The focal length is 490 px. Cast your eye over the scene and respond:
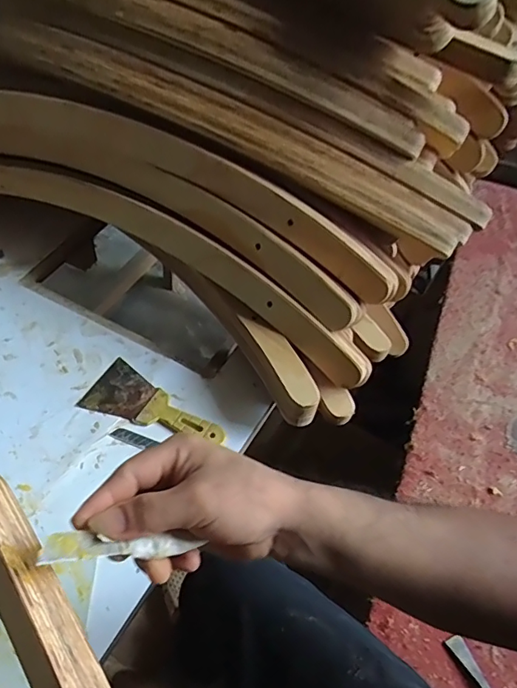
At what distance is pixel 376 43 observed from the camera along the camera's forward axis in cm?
74.8

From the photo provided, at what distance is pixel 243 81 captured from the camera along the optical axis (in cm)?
66.8

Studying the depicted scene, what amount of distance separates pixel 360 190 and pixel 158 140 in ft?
0.853

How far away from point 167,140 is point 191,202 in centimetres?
7.5

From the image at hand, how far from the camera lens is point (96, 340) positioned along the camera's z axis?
2.373 feet

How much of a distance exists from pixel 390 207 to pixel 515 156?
1.431 metres

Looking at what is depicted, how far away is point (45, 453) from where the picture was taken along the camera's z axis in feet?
1.917

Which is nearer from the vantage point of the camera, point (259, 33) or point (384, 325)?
point (259, 33)

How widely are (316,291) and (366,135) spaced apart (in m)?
0.187

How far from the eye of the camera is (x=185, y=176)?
68.5 centimetres

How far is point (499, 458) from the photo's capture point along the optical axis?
772mm

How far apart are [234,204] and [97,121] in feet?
0.667

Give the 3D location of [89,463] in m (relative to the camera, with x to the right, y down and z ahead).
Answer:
(-0.218, 0.154, 0.584)

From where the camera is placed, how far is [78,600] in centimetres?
45.9

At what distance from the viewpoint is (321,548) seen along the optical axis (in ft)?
0.969

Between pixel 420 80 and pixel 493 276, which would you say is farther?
pixel 493 276

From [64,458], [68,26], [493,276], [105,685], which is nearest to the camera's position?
[105,685]

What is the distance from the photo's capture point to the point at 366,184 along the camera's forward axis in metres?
0.676

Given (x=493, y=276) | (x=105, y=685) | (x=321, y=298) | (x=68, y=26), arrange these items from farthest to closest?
(x=493, y=276), (x=68, y=26), (x=321, y=298), (x=105, y=685)

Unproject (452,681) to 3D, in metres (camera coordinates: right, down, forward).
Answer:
(0.233, 0.404, 0.541)

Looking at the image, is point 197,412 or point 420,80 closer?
point 197,412

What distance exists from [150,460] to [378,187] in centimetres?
51.5

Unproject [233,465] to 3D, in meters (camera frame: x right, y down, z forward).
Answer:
(-0.015, 0.073, 0.280)
